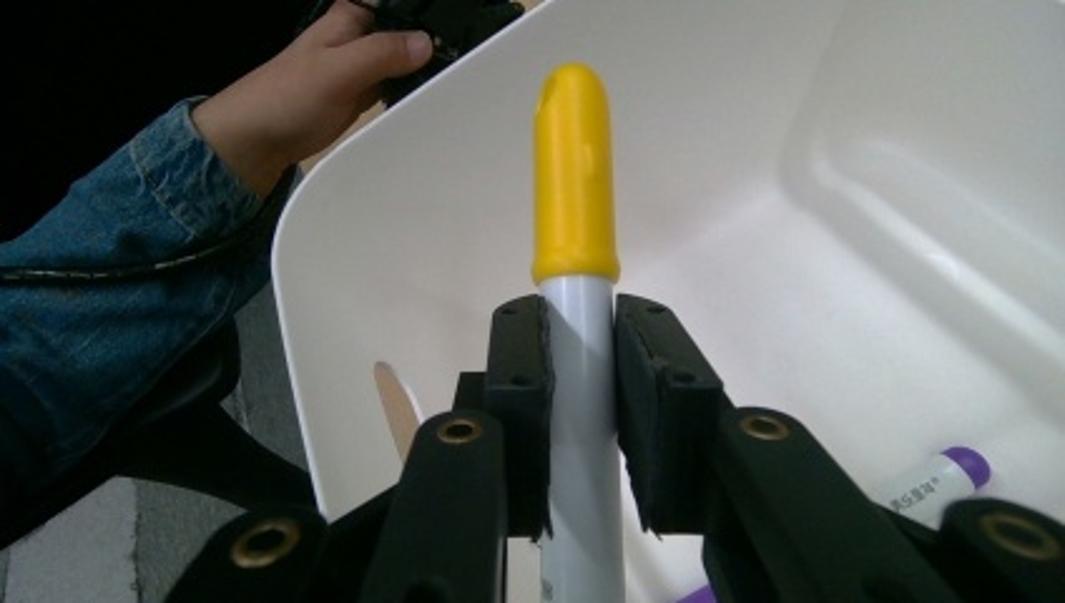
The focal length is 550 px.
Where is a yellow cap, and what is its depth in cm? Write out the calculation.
Position in the image: (573, 169)
Endpoints: (536, 174), (611, 174)
Span in pixels = 611 - 536 = 75 px
True span ≈ 1.5 cm
Distance = focal length × true span / span in pixels = 550 × 1.5 / 75 = 11.0 cm
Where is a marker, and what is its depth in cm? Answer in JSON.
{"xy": [573, 262], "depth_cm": 9.7}
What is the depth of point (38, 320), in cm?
29.9
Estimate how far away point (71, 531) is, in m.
1.04
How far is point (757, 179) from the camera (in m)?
0.27
